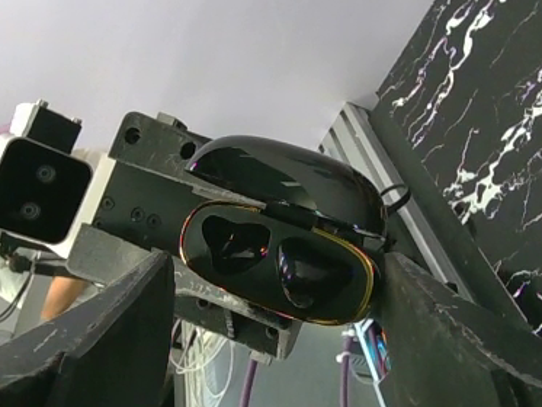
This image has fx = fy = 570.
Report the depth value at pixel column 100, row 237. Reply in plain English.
Relative to the camera, pixel column 100, row 237 sits at a depth of 0.231 metres.
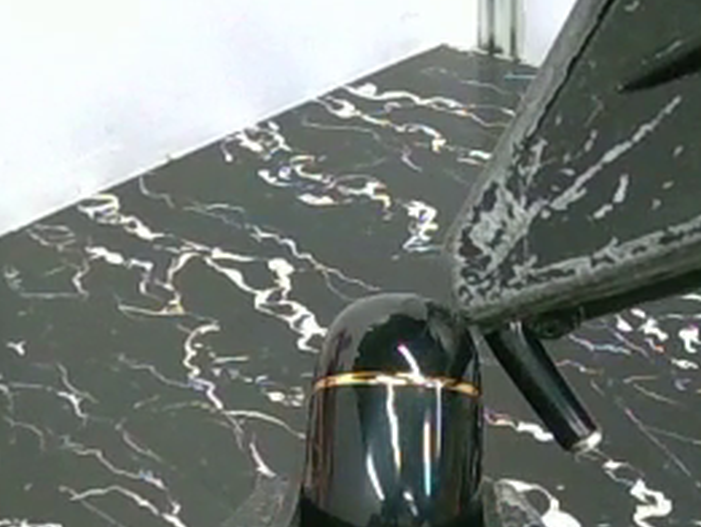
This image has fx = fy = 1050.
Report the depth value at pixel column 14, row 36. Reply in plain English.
Relative to the camera, pixel column 14, row 36 sits at a depth of 0.691 metres.
